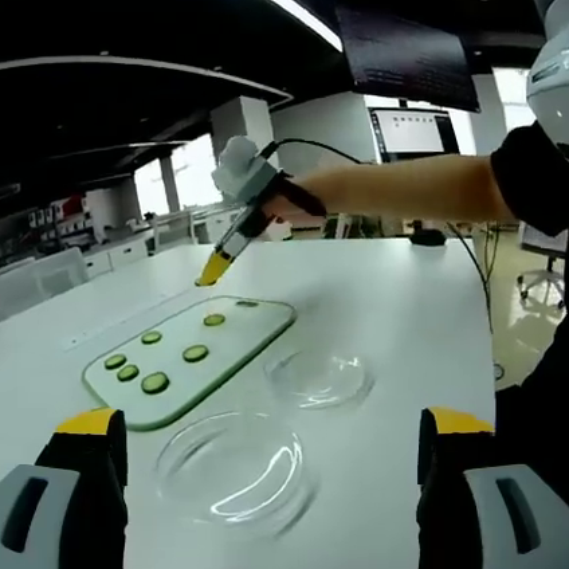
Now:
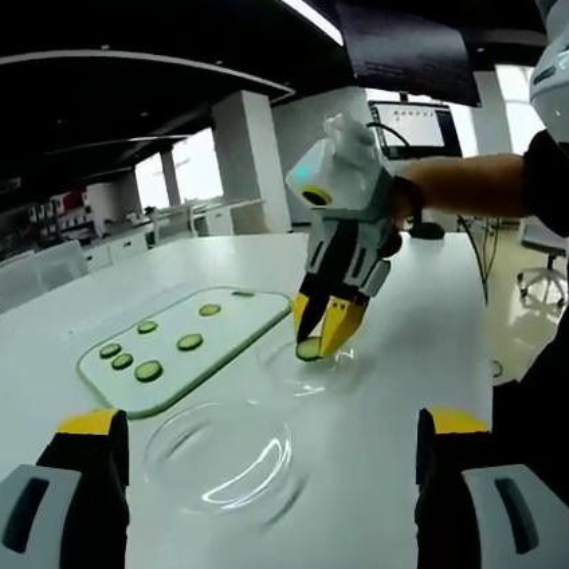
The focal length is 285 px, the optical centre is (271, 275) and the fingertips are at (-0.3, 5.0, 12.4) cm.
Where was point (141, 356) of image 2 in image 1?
[147, 367]
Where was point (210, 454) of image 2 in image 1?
[220, 465]
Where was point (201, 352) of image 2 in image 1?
[207, 363]
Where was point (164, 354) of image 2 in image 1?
[170, 366]
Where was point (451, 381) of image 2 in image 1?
[454, 386]
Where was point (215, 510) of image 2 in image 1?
[225, 521]
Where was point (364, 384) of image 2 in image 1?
[370, 393]
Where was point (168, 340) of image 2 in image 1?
[173, 350]
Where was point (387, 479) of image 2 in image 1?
[391, 491]
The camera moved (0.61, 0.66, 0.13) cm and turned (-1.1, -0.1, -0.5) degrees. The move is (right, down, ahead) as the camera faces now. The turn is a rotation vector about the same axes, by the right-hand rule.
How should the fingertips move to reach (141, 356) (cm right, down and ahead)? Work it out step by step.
In image 1: (147, 367)
Lens distortion: too large to triangulate
Estimated depth: about 31.9 cm
Right of the camera: about -16.2 cm
Down from the camera: about 10.1 cm
Offset = (right, down, depth) - fingertips = (-16.2, 10.1, 31.9) - (-0.3, 5.0, 12.4) = (-15.9, 5.1, 19.5) cm
Between the fingers? no
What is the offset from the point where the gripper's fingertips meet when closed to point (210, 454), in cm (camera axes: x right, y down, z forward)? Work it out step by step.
In image 1: (220, 465)
Lens distortion: large, but it mostly cancels out here
With the camera's turn undone = (220, 465) rotated by (1.1, 0.1, 0.5) degrees = (220, 457)
Disparity in x = 220 - 210 = 10 px
Pixels from centre = 220 - 271 = -51 px
Depth = (focal length * move right - pixels from centre * move ahead) / disparity = (285 * 0.61 - (-51) * 0.13) / 10 = (173.85 - (-6.63)) / 10 = 180.48 / 10 = 18.0 cm
Right of the camera: about -4.6 cm
Down from the camera: about 13.4 cm
Offset = (right, down, depth) - fingertips = (-4.6, 13.4, 18.0) - (-0.3, 5.0, 12.4) = (-4.3, 8.4, 5.6) cm
Between the fingers? no
